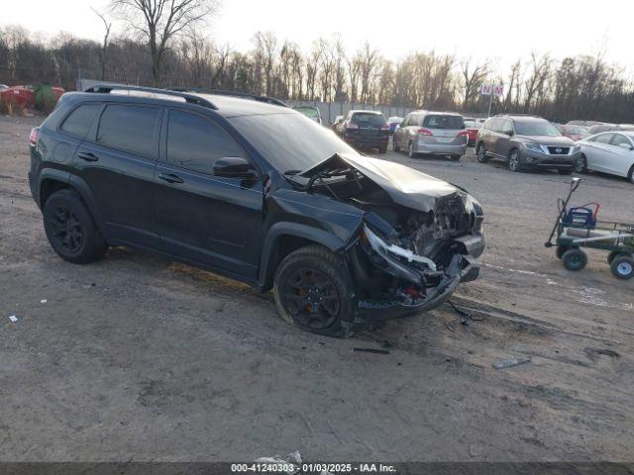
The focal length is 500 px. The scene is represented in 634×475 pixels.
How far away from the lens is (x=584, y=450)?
2.91m

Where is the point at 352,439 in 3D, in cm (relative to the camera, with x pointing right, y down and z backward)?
(21, 119, -290)

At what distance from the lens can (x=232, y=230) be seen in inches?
171

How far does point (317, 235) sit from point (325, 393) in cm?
120

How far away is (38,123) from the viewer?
1032 inches

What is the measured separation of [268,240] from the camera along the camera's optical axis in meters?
4.13

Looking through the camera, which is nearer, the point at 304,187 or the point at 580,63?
the point at 304,187

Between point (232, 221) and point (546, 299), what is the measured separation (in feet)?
11.0

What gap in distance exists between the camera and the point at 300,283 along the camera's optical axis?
4109 mm

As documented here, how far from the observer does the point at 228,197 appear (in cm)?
429

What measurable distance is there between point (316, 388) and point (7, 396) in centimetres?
200

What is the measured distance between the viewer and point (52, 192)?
555 cm

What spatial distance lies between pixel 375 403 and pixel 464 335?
4.41 ft

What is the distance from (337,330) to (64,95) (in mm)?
4099

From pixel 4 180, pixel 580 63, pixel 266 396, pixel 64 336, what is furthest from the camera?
pixel 580 63

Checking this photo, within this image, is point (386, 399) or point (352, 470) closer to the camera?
point (352, 470)

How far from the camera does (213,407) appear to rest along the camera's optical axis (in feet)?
10.3

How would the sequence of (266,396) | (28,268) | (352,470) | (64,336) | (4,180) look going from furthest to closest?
(4,180)
(28,268)
(64,336)
(266,396)
(352,470)

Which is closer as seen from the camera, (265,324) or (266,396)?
(266,396)

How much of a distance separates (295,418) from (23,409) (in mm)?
1681

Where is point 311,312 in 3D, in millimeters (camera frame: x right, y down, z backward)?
(-45, 622, -4117)

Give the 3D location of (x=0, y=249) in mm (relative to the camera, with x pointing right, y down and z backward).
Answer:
(-3761, 147, -5887)

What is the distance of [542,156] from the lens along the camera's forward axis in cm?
1511
